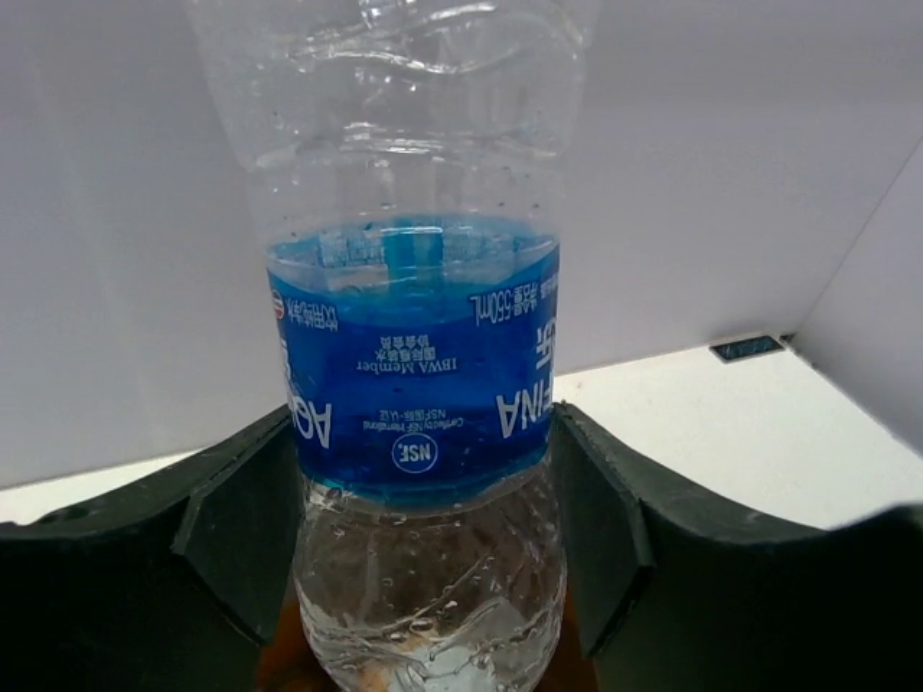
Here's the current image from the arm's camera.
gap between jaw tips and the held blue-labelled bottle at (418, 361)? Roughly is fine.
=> Looks like 0.04 metres.
